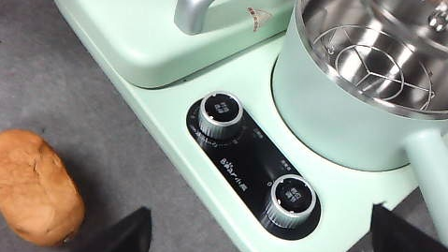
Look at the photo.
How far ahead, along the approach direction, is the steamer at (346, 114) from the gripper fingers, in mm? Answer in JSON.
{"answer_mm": 169}

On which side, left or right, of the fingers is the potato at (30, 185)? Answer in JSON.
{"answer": "left"}

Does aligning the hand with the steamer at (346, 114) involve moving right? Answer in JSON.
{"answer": true}

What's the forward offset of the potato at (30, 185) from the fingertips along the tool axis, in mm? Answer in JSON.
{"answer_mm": 150}

